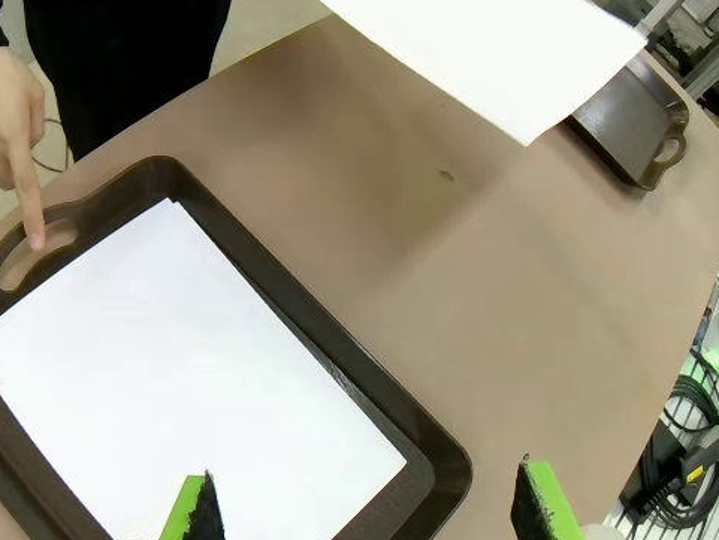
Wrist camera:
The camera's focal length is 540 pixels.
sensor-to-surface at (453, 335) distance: 0.487m
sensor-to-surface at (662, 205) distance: 0.670m
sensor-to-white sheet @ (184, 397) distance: 0.393m
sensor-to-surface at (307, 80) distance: 0.559m
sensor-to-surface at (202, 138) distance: 0.493m
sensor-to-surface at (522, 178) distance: 0.595m
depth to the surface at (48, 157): 1.393m
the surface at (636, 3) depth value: 1.948m
